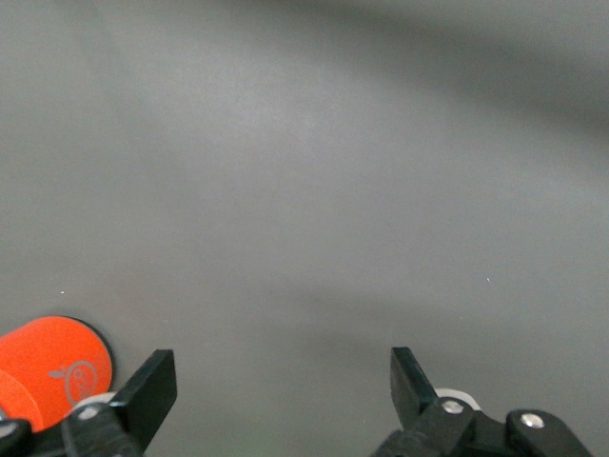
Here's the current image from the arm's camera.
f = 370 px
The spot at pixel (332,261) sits 0.613 m from the camera.
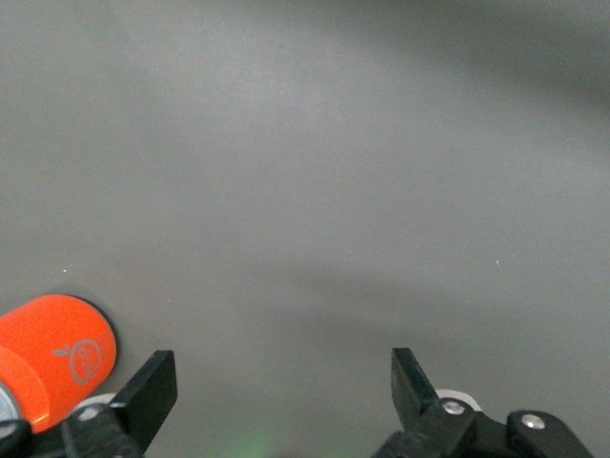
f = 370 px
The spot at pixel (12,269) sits 0.632 m from the camera.
